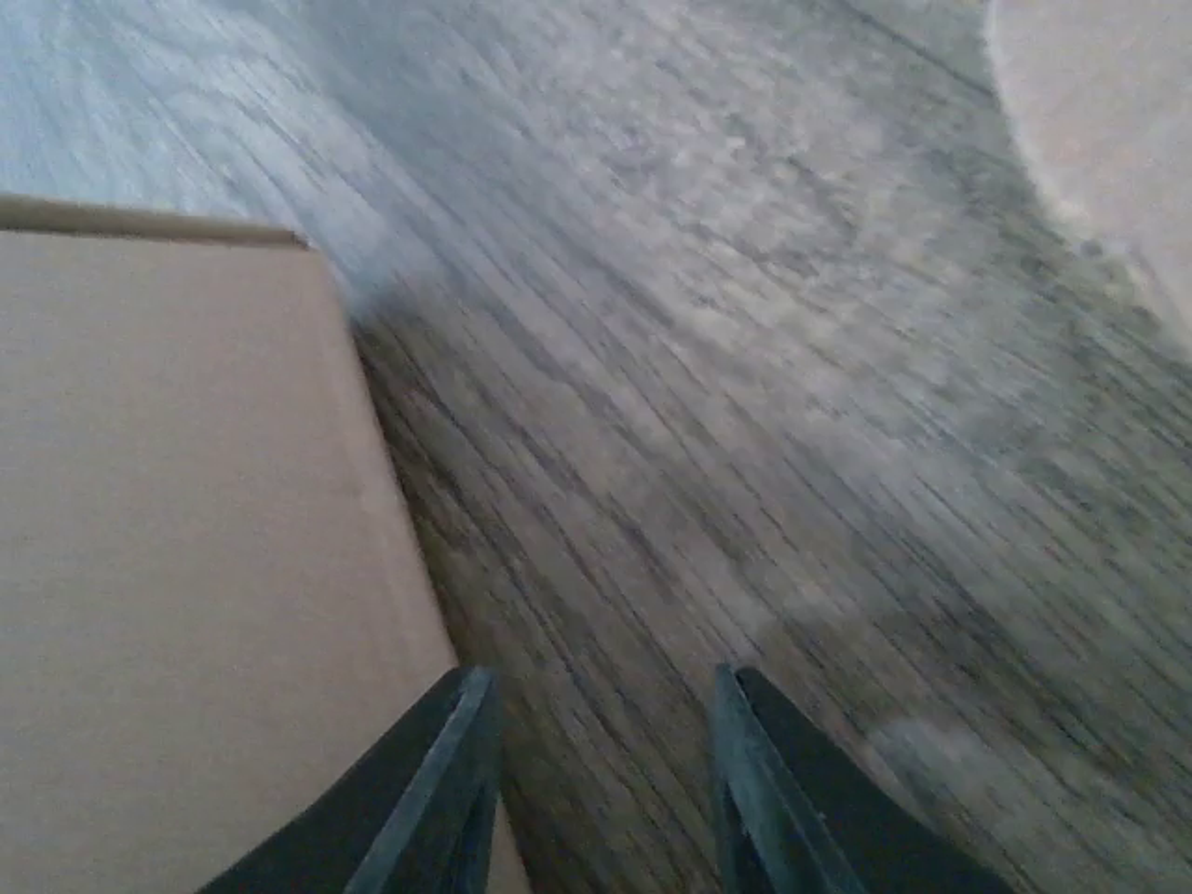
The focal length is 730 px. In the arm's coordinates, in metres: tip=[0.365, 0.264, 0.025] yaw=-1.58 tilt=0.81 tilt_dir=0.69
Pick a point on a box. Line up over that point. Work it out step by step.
Box: pixel (220, 623)
Where the gripper would land: (656, 693)
Gap right in the image ~ -0.045 m
Gap up in the image ~ 0.011 m
Image right, in the arm's axes = (cos(yaw), sin(yaw)) = (cos(-1.58), sin(-1.58)) = (-0.009, -1.000)
Image up, in the arm's axes = (-sin(yaw), cos(yaw)) = (1.000, -0.009)
Move = gap right * image right + gap up * image up = -0.045 * (-0.009, -1.000) + 0.011 * (1.000, -0.009) = (0.011, 0.045) m
New position = tip + move = (0.365, 0.264) + (0.011, 0.045) = (0.376, 0.309) m
Distance to move = sqrt(0.011**2 + 0.045**2) = 0.046 m
Lined up before the move (within 0.02 m)? 0.046 >= 0.02, so no
